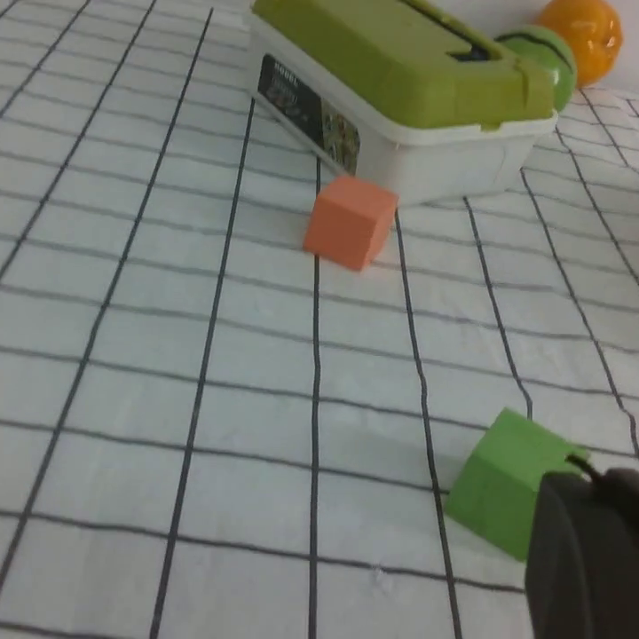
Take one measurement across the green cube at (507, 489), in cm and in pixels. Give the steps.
Real span ~ 4.6 cm
Opposite edges: (480, 535), (545, 429)
Span in the image = sqrt((545 - 480)**2 + (535 - 429)**2) = 124 px
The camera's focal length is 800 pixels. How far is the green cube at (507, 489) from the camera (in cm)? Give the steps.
Depth = focal length * real span / span in the image = 800 * 4.6 / 124 = 29.7 cm
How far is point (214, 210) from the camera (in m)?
0.448
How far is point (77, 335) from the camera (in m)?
0.341
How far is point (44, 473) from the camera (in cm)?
28.1
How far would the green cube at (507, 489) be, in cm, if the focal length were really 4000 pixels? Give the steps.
Depth = focal length * real span / span in the image = 4000 * 4.6 / 124 = 148.4 cm
